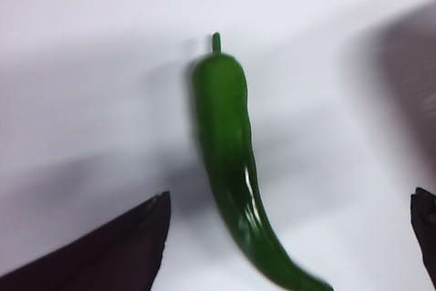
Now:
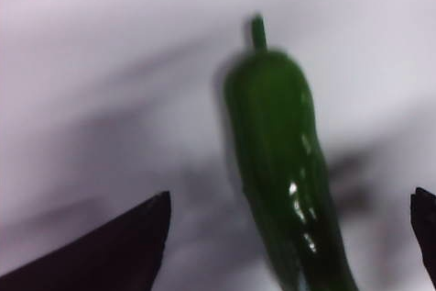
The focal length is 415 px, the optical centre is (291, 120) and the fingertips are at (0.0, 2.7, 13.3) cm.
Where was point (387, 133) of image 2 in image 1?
[293, 123]
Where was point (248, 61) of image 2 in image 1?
[209, 57]
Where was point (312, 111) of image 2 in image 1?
[246, 92]
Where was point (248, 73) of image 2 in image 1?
[211, 67]
